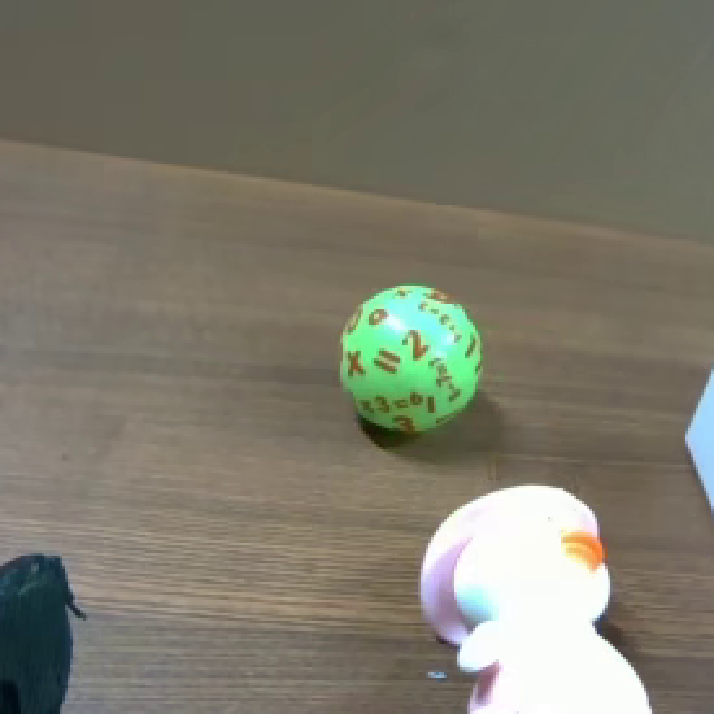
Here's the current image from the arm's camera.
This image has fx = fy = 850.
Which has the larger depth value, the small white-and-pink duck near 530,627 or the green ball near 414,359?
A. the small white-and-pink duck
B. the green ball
B. the green ball

